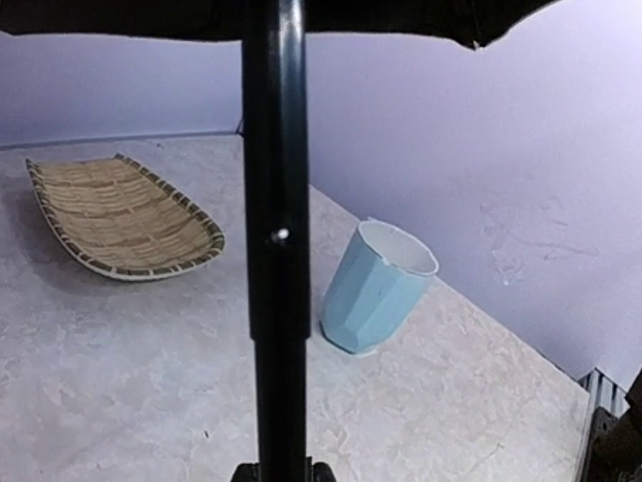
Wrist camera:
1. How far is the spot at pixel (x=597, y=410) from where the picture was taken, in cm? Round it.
56
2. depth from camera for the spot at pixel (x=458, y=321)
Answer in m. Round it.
0.62
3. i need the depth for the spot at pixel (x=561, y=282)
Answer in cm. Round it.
69
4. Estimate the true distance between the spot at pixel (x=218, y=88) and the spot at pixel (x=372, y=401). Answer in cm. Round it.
59
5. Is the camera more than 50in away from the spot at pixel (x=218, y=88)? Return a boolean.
false
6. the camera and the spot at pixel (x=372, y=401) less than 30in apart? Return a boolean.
true
